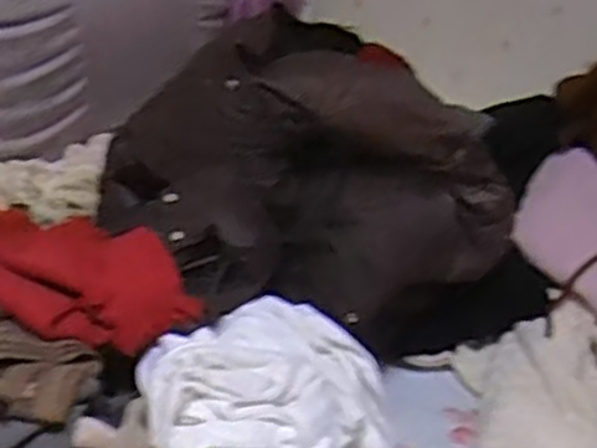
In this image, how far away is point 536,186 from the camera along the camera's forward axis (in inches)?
50.69

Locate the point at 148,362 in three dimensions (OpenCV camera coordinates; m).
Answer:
(-0.158, 0.146, 0.923)

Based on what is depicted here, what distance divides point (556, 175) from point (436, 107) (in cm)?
23.1

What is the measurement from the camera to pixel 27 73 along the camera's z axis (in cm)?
141.1

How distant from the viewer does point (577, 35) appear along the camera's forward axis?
1.705 meters

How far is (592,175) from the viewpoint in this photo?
121.7 centimetres

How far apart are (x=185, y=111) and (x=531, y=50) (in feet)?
3.313

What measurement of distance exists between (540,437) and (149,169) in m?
0.552

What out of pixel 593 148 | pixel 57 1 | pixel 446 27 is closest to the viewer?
pixel 593 148

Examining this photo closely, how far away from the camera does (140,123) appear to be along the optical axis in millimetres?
1075

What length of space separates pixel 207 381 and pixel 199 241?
0.647ft

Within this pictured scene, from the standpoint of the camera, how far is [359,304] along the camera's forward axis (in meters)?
1.037

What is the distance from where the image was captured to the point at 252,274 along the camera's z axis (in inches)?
39.11

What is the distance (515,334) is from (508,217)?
6.28 inches

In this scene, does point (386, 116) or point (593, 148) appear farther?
point (593, 148)

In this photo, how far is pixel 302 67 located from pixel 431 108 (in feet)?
0.563

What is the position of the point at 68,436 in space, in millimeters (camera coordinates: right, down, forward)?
(-197, 182, 745)

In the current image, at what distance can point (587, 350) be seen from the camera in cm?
114.3

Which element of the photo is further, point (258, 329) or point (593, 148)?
point (593, 148)

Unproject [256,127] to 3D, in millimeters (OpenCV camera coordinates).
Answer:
(-47, -107, 997)

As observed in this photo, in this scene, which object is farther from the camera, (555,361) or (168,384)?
(555,361)

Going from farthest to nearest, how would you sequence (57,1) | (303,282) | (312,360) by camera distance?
(57,1) > (303,282) > (312,360)

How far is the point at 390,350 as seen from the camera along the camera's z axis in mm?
1161
